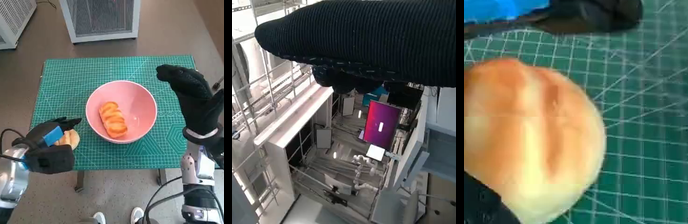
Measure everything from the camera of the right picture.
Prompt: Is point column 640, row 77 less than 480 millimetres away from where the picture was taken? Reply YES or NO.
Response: YES

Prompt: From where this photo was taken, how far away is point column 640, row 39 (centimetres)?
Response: 23.8 centimetres

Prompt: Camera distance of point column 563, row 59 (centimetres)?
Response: 22.5 centimetres

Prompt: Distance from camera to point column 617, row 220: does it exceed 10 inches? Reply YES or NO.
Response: NO

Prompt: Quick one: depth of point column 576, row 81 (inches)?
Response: 8.5 inches

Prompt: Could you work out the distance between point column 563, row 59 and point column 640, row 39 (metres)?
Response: 0.047 metres

